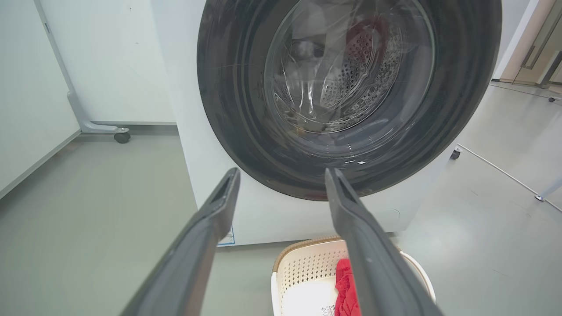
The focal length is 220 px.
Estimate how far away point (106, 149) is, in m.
0.88
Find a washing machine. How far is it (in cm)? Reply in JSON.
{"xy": [318, 84], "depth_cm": 41.6}
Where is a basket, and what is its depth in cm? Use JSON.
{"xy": [303, 275], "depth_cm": 54.4}
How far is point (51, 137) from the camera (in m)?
0.79
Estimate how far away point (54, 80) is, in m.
0.76
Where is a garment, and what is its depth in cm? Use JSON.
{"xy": [346, 302], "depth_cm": 45.5}
